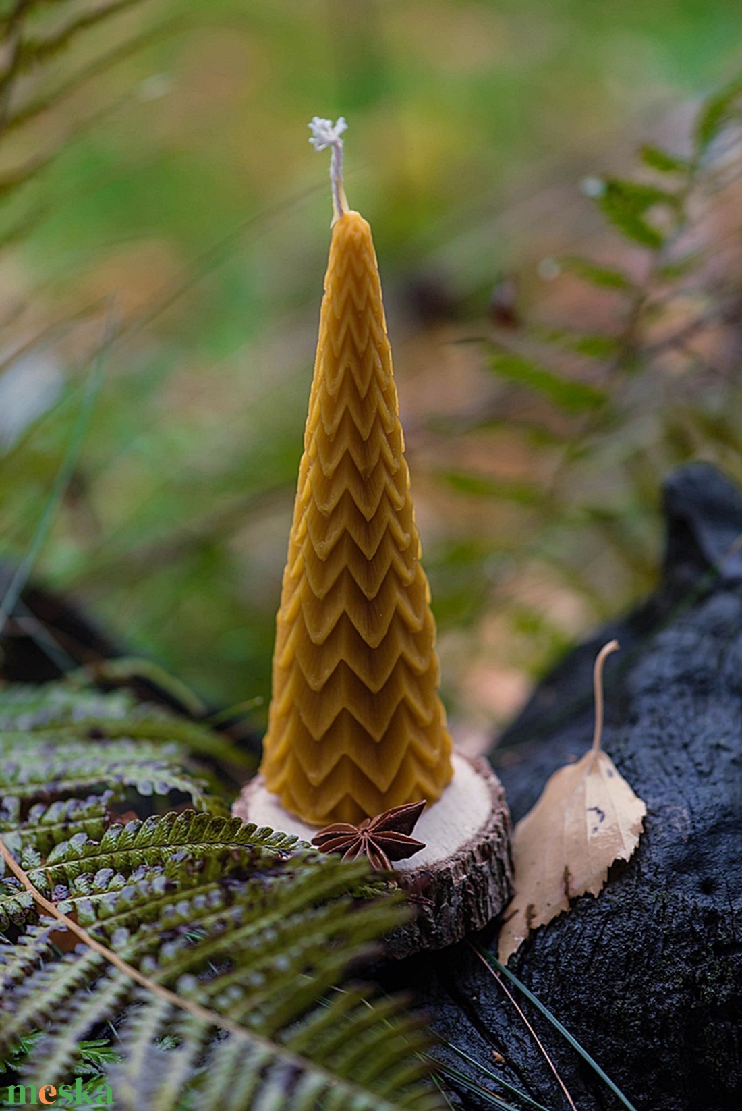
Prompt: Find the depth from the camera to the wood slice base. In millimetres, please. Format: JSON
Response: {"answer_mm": 321}

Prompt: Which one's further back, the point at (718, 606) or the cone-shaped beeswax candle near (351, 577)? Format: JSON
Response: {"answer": "point at (718, 606)"}

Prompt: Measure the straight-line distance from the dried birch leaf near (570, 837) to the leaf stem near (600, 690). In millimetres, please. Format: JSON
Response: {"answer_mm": 40}

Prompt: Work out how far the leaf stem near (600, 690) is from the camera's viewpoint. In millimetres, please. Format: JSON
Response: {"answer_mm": 359}

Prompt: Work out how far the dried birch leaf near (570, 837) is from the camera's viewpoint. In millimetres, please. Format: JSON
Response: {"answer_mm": 340}

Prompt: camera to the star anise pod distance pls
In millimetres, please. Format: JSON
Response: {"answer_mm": 314}

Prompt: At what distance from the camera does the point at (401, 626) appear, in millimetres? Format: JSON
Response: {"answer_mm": 327}

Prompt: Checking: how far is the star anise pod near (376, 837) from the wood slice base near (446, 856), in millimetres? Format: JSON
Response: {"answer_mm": 18}

